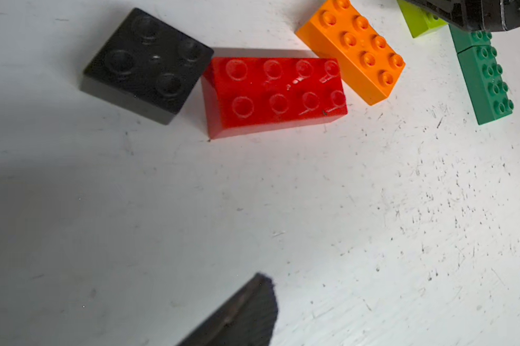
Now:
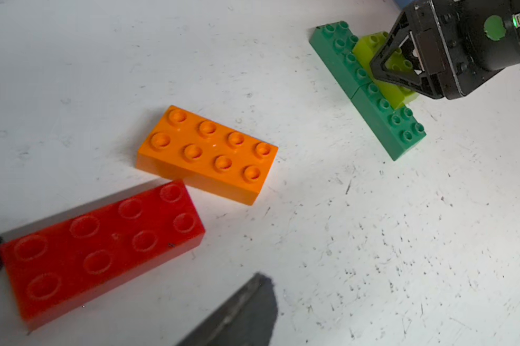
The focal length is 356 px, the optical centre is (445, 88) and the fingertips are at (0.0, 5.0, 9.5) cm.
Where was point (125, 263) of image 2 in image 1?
[295, 113]
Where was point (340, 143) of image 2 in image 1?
[439, 80]
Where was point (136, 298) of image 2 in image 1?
[284, 147]
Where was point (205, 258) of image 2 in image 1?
[332, 135]
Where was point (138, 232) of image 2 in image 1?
[307, 91]
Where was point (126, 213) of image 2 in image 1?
[301, 72]
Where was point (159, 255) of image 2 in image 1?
[316, 117]
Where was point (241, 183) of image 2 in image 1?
[376, 82]
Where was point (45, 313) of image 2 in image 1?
[233, 129]
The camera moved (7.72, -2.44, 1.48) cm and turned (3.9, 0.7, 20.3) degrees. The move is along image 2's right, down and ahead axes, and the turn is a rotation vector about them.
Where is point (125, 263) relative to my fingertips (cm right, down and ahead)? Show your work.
Same point in image 1: (295, 113)
Lens distortion: small
With the camera's turn undone = (295, 113) rotated by (-3.9, -0.7, -20.3) degrees = (311, 190)
Parallax in x = 311 − 125 = 186 px
Pixels from centre = 311 − 445 = -134 px
Depth = (focal length × move right − pixels from centre × move ahead) / parallax = (356 × 7.72 − (-134) × 1.48) / 186 = (2748.32 − (-198.32)) / 186 = 2946.64 / 186 = 15.8 cm
Right of the camera ≈ -14.2 cm
Down from the camera ≈ 7.4 cm
From the fingertips = (right, down, depth) − fingertips = (-14.2, 7.4, 15.8) − (0.0, 5.0, 9.5) = (-14.2, 2.4, 6.3) cm
Between the fingers? no
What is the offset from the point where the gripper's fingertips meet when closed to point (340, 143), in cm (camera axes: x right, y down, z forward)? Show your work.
Same point in image 1: (439, 80)
Lens distortion: small
With the camera's turn undone = (439, 80) rotated by (-3.9, -0.7, -20.3) degrees = (437, 107)
Parallax in x = 437 − 340 = 97 px
Pixels from centre = 437 − 445 = -8 px
Depth = (focal length × move right − pixels from centre × move ahead) / parallax = (356 × 7.72 − (-8) × 1.48) / 97 = (2748.32 − (-11.84)) / 97 = 2760.16 / 97 = 28.5 cm
Right of the camera ≈ -8.4 cm
Down from the camera ≈ 4.1 cm
From the fingertips = (right, down, depth) − fingertips = (-8.4, 4.1, 28.5) − (0.0, 5.0, 9.5) = (-8.4, -0.9, 19.0) cm
Between the fingers? no
